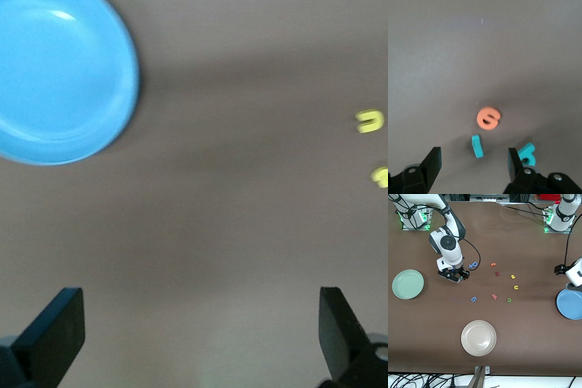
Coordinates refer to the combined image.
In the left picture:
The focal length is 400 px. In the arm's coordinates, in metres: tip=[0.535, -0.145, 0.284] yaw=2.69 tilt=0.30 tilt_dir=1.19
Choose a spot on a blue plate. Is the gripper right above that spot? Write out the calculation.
Blue plate: at (28, 63)
Where the gripper would land: (210, 102)
Offset right in the image ~ -0.181 m
Offset up in the image ~ 0.049 m
Image right, in the arm's axes = (cos(yaw), sin(yaw)) = (cos(2.69), sin(2.69)) = (-0.900, 0.436)
Image up, in the arm's axes = (-sin(yaw), cos(yaw)) = (-0.436, -0.900)
Move = offset right * image right + offset up * image up = -0.181 * (-0.900, 0.436) + 0.049 * (-0.436, -0.900) = (0.142, -0.123) m
Target = tip + move = (0.535, -0.145) + (0.142, -0.123) = (0.677, -0.268) m
Distance to move = sqrt(0.142**2 + (-0.123)**2) = 0.188 m
Lined up (within 0.02 m)? 0.188 >= 0.02, so no
